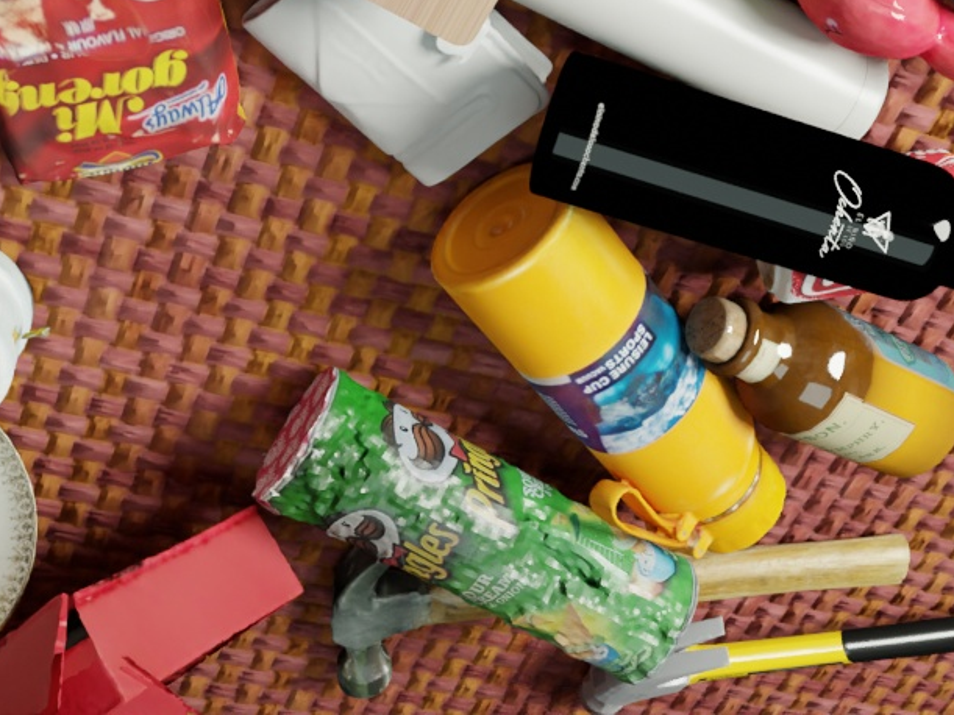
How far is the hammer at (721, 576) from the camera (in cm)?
81.6
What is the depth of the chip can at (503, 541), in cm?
71.8
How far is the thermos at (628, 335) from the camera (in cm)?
69.6
